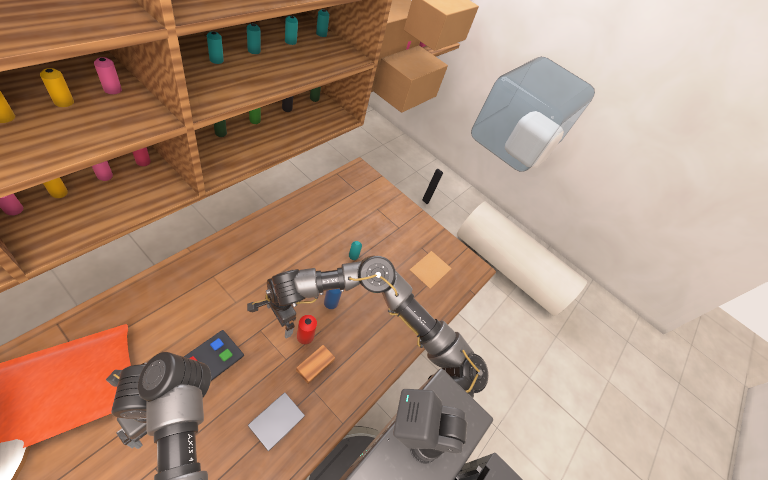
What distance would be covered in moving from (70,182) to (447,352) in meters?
1.537

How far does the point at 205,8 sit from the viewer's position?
1.176 m

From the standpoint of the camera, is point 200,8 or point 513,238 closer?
point 200,8

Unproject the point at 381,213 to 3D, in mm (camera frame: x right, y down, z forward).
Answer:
(-12, -124, 1812)

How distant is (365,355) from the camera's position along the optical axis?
1387mm

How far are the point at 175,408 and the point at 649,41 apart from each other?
263.0 cm

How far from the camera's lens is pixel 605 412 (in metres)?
2.359

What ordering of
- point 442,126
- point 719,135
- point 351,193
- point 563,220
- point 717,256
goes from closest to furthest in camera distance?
1. point 351,193
2. point 719,135
3. point 717,256
4. point 563,220
5. point 442,126

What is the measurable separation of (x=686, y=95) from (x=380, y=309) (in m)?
2.019

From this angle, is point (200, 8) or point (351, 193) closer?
point (200, 8)

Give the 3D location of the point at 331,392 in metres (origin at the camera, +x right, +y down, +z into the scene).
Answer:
(-0.174, 0.505, 1.284)

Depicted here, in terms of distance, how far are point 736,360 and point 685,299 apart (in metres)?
0.785

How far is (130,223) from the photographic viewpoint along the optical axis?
1.447m

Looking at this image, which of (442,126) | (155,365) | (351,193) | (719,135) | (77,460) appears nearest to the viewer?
(155,365)

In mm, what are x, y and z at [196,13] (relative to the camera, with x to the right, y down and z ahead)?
(-555, -670, 1148)

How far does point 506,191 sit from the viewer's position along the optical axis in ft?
10.283

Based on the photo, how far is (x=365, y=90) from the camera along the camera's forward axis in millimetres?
1997

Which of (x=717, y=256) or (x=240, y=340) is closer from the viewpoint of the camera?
(x=240, y=340)

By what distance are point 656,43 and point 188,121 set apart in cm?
232.0

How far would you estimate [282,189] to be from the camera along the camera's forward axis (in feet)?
9.233

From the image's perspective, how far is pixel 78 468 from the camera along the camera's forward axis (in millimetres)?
1022

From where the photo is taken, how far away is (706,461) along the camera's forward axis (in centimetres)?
232.2

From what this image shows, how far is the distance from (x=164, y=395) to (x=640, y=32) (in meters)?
2.632
